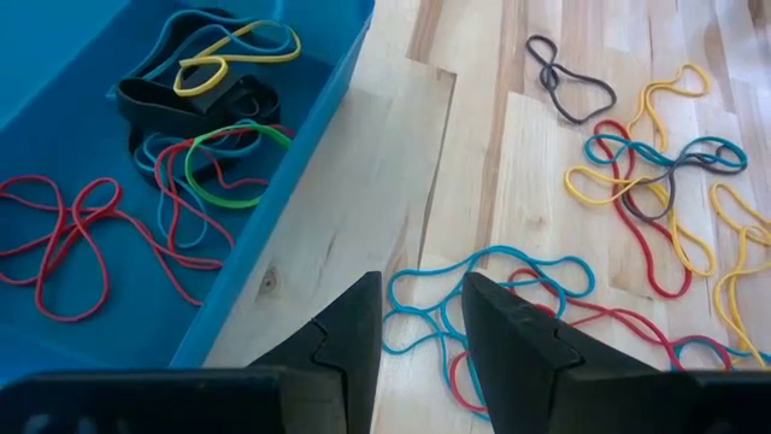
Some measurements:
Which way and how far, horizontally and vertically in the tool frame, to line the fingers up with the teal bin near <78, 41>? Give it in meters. Left: 0.215 m, up: 0.079 m
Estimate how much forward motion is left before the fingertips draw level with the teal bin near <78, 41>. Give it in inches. ~7.1 in
